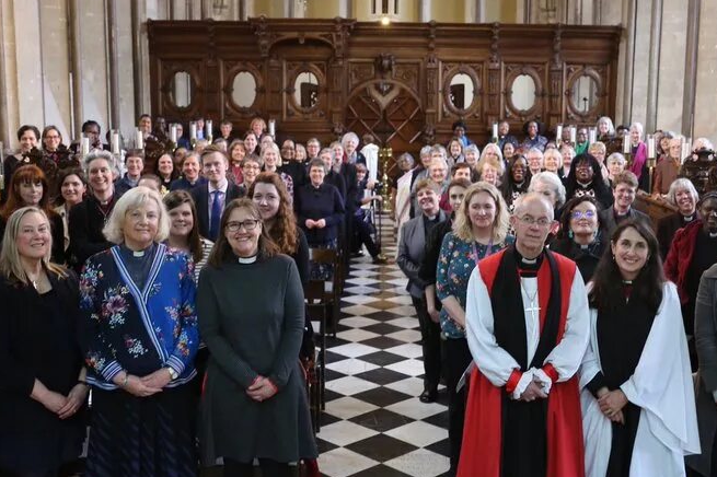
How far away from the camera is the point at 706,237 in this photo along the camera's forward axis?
5191mm

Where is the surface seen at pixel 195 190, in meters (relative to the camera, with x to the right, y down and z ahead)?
(-1.24, -0.37, 6.66)

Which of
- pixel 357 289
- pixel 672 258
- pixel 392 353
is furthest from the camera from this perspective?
pixel 357 289

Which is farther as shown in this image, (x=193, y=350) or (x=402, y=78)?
(x=402, y=78)

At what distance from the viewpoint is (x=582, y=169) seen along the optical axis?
7.74 meters

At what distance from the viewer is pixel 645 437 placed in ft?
12.0

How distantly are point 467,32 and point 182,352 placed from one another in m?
16.5

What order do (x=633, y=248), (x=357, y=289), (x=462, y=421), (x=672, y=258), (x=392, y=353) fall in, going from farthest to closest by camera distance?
1. (x=357, y=289)
2. (x=392, y=353)
3. (x=672, y=258)
4. (x=462, y=421)
5. (x=633, y=248)

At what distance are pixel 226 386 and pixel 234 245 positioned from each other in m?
0.61

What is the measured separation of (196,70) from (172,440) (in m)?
16.6

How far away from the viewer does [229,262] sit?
3.72m

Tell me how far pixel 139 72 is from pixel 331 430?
48.9ft

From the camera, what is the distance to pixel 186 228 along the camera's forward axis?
4495 millimetres

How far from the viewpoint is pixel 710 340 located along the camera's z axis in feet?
12.2

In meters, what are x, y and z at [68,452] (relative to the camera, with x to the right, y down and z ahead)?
(-1.21, 0.89, 3.67)

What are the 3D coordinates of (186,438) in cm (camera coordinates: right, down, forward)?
(-75, 88, 384)

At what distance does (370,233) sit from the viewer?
11.3 m

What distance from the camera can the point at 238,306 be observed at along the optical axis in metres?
3.67

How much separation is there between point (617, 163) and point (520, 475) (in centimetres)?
440

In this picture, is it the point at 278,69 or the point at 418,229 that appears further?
the point at 278,69

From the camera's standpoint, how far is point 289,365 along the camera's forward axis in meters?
3.72

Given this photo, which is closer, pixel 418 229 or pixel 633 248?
pixel 633 248

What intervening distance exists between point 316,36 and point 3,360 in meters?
16.4
